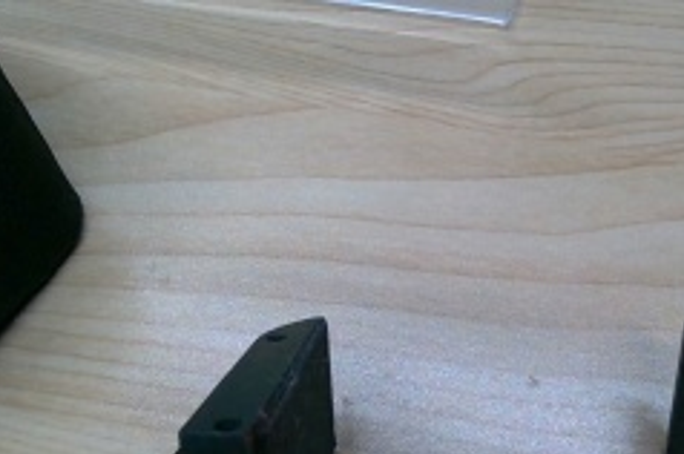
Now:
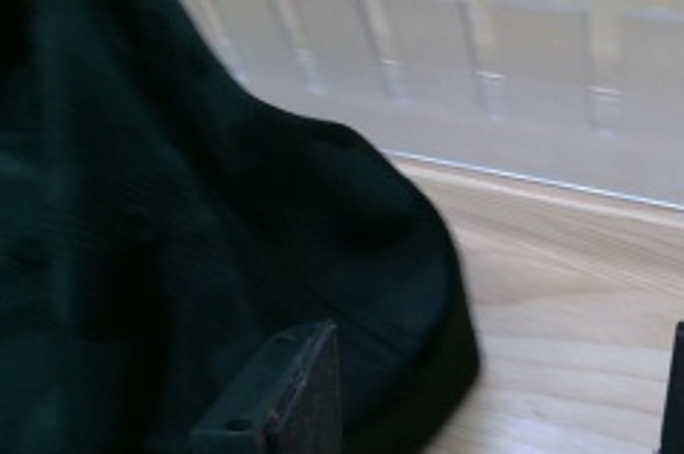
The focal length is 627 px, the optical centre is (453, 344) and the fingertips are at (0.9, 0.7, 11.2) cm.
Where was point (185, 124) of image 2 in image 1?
out of view
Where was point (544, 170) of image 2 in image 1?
out of view
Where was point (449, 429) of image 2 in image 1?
[29, 319]
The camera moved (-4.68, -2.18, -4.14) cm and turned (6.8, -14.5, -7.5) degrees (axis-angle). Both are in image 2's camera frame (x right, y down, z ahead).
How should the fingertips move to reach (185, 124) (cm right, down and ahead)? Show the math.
Same point in image 1: out of view, so can't triangulate
Depth by eye: about 14.3 cm
Right of the camera = (x - centre x) * depth / focal length = (185 - 453) * 14.3 / 627 = -6.1 cm
Down from the camera = (y - centre y) * depth / focal length = (124 - 344) * 14.3 / 627 = -5.0 cm
From the fingertips = (right, down, depth) - fingertips = (-6.1, -5.0, 14.3) - (0.9, 0.7, 11.2) = (-7.0, -5.7, 3.1) cm
Would the fingertips close on that exact spot? no
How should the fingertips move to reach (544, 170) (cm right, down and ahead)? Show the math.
Same point in image 1: out of view, so can't triangulate
Depth by eye: about 22.3 cm
Right of the camera = (x - centre x) * depth / focal length = (544 - 453) * 22.3 / 627 = 3.2 cm
Down from the camera = (y - centre y) * depth / focal length = (170 - 344) * 22.3 / 627 = -6.2 cm
From the fingertips = (right, down, depth) - fingertips = (3.2, -6.2, 22.3) - (0.9, 0.7, 11.2) = (2.3, -6.9, 11.1) cm
Would the fingertips close on that exact spot? no
